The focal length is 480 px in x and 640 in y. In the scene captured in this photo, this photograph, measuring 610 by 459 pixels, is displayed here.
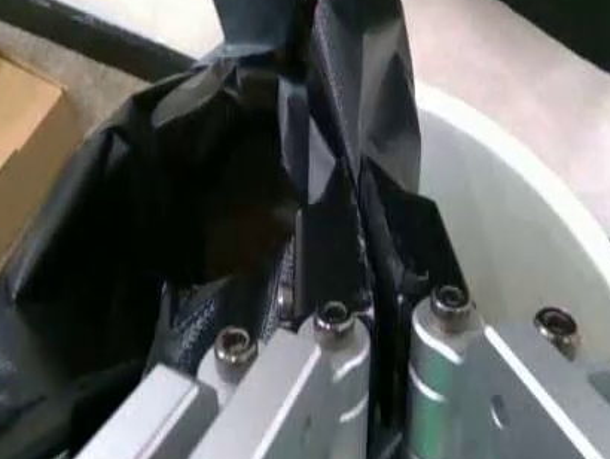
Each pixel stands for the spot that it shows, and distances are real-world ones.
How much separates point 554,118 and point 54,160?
19.33 inches

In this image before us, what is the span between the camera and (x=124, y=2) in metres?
0.52

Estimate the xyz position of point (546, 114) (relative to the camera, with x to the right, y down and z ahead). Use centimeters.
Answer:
(20.3, -7.3, 40.1)

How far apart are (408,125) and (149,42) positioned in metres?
0.46

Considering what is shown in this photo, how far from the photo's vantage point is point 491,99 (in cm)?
41.4

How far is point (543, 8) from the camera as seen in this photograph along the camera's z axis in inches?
12.33

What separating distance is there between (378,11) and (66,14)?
0.54 metres

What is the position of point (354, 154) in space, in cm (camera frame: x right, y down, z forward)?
(1.3, -1.6, 13.3)

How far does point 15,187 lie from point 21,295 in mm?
376

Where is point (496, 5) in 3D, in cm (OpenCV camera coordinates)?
(14.5, -12.8, 36.0)

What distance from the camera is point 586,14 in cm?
29.9

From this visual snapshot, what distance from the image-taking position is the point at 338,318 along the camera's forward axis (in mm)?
93

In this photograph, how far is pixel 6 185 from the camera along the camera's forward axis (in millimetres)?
464

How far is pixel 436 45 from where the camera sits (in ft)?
1.32

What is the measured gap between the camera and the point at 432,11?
384mm

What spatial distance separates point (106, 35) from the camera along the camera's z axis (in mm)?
556
